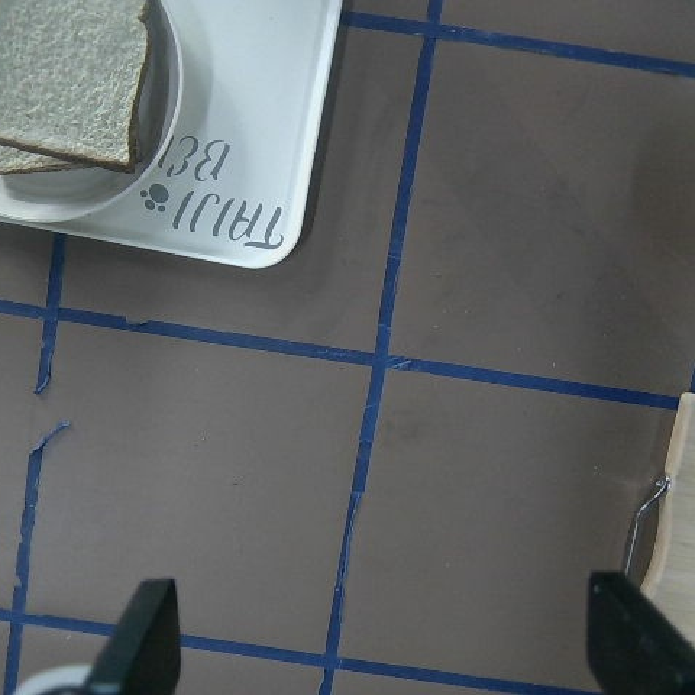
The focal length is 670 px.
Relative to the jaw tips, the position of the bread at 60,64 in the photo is higher.
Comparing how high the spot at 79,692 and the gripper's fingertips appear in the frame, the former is lower.
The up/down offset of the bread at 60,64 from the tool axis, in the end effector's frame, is 0.216 m up.
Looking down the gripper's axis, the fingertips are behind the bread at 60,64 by 0.296 m.
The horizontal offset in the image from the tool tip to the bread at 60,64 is 0.188 m left.
